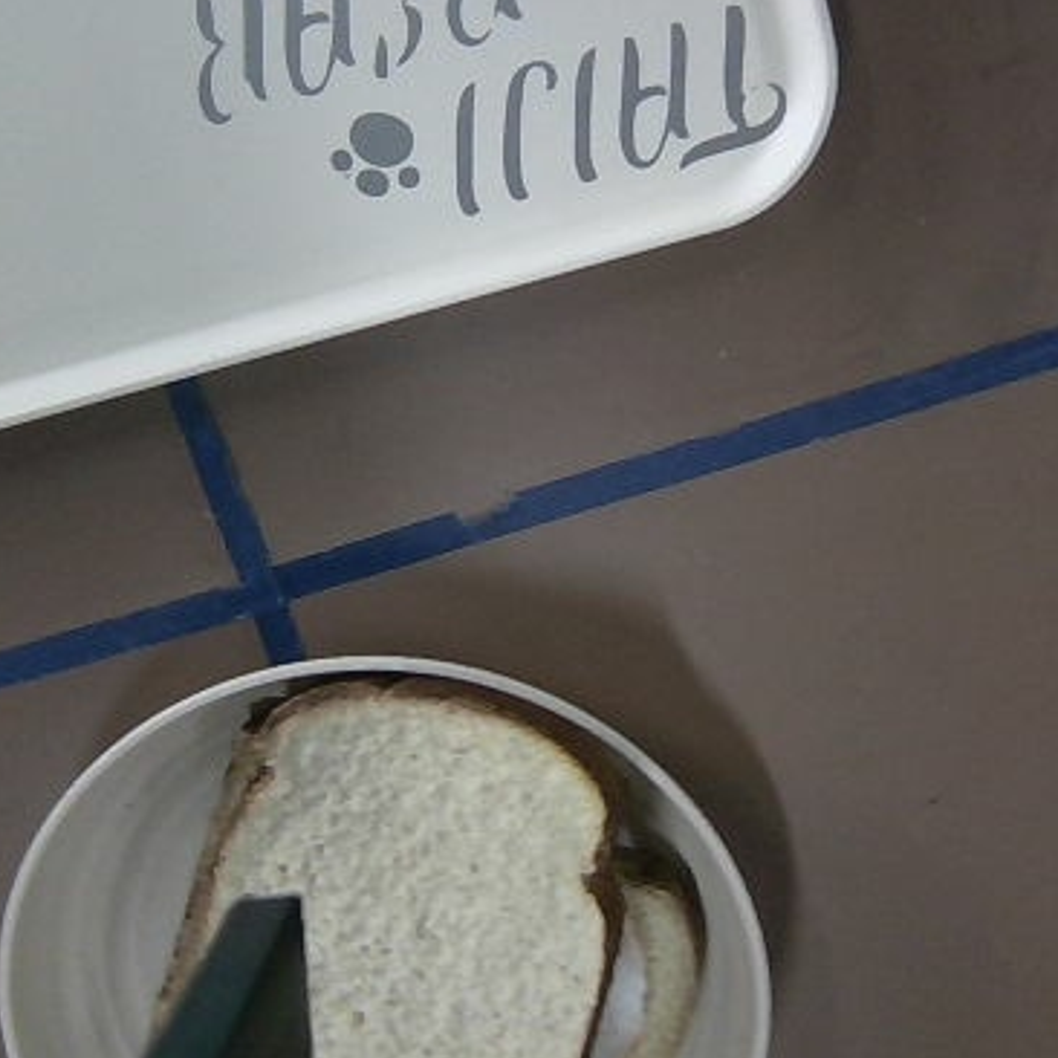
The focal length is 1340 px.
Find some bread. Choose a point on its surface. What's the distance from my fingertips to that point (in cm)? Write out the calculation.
Where the fingertips would meet: pixel (706, 917), depth ~ 16.0 cm
Bread: pixel (437, 831), depth ~ 32.4 cm
Forward = object depth - fingertip depth = 32.4 - 16.0 = 16.4 cm
Right of the fingertips ~ -5.3 cm
Down from the fingertips ~ 3.8 cm
Total distance = sqrt(forward**2 + right**2 + down**2) = sqrt(16.4**2 + (-5.3)**2 + 3.8**2) = 17.6 cm
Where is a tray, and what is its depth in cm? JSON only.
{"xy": [122, 65], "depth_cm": 31.5}
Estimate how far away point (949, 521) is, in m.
0.339
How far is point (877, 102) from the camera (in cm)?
31.5
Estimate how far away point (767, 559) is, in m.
0.342
